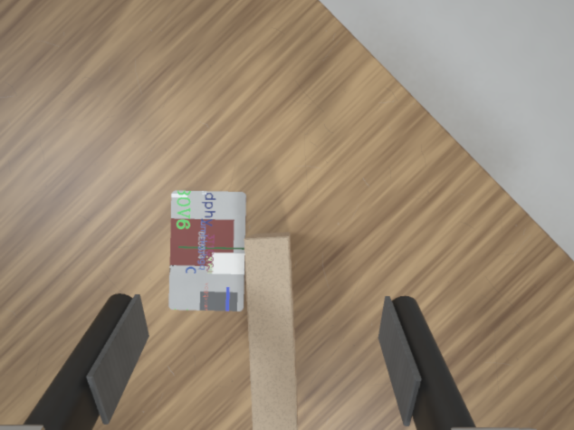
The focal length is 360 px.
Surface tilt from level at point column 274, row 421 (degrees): 0
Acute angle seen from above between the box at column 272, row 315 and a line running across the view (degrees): 87
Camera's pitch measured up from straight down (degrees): 1
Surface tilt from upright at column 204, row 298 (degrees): 90
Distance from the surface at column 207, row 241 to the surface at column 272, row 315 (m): 0.083
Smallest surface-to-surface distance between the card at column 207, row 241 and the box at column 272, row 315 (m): 0.007
